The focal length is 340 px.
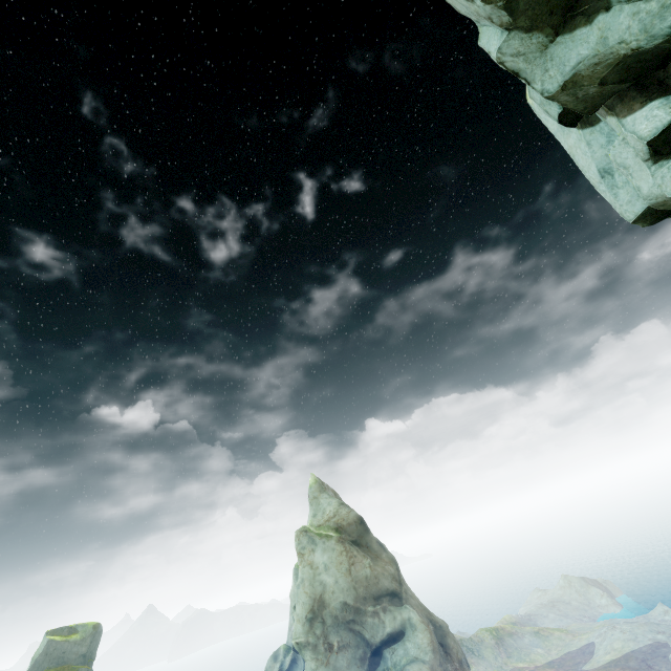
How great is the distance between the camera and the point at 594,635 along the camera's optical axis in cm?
5016

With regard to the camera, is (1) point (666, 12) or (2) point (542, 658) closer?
(1) point (666, 12)

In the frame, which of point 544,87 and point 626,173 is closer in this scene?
point 544,87

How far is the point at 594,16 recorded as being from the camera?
4.88 m

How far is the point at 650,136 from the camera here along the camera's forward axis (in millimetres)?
5363

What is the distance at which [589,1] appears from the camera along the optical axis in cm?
482

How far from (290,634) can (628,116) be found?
227 ft

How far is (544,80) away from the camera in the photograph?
571 cm

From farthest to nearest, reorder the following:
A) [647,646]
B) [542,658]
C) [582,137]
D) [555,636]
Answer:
1. [555,636]
2. [542,658]
3. [647,646]
4. [582,137]

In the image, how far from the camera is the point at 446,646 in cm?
3397

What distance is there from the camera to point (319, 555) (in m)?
39.1

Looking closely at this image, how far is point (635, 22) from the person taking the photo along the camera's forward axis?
179 inches

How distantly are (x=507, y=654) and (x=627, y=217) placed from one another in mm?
74463

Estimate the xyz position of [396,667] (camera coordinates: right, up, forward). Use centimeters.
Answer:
(587, -3177, 3212)

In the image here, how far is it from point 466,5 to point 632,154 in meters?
3.91

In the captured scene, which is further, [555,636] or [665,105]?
[555,636]

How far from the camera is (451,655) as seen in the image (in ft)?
109

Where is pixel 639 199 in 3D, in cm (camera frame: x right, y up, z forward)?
(614, 275, 679)

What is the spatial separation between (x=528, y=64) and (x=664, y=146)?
2582mm

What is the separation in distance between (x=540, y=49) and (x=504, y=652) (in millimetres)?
78009

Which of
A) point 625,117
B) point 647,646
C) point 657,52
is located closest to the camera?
point 657,52

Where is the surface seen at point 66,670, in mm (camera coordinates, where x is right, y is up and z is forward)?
(-34317, -42746, 42812)

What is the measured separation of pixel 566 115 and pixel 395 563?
150 feet
